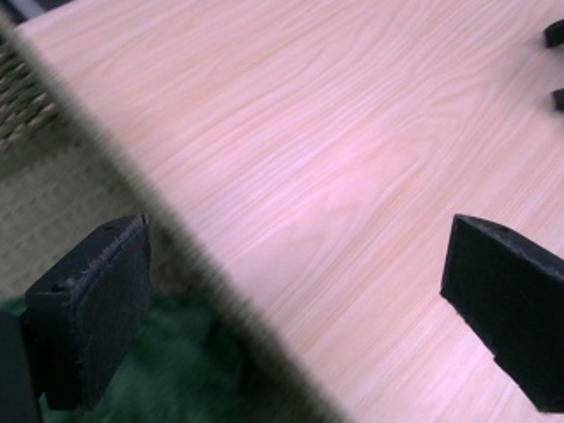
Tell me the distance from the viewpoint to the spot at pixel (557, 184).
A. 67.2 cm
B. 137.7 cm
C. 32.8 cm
C.
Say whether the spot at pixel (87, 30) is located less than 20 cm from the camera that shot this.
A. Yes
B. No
B.
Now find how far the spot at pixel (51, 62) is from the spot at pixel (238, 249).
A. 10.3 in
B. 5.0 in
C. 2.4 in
A.
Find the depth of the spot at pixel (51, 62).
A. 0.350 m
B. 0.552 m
A.
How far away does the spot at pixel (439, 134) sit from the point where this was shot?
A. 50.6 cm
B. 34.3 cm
B.
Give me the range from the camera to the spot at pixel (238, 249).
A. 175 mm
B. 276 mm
B.
